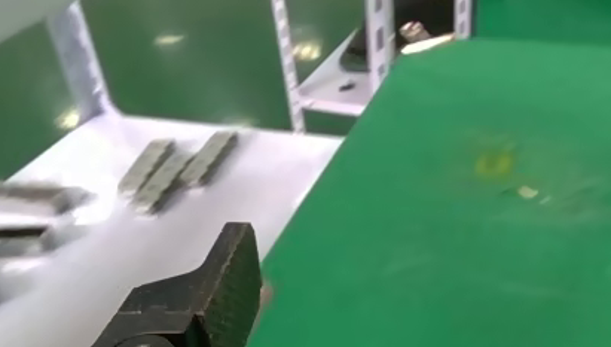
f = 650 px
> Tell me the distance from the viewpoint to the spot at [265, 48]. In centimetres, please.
262.5 cm
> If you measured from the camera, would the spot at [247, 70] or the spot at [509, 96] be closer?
the spot at [509, 96]
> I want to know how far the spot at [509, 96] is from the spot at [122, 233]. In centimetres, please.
41.6 cm
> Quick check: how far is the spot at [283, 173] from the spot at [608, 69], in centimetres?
38.4 cm
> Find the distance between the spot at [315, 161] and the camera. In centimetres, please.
75.8 cm
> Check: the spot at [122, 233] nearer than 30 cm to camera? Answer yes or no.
no
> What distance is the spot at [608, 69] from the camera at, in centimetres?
68.1 cm
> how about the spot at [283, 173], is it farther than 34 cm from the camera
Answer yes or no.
yes
